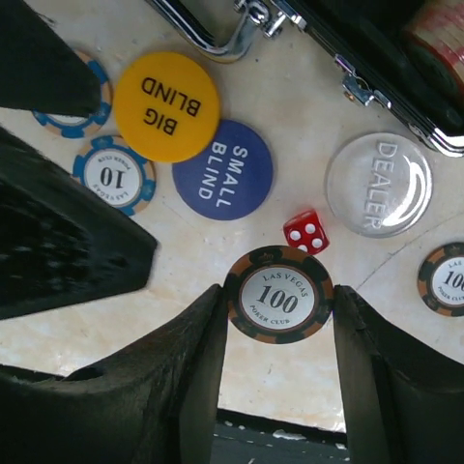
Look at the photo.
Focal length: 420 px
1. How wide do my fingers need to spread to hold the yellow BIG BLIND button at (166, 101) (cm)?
4.9 centimeters wide.
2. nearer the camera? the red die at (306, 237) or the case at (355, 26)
It's the case.
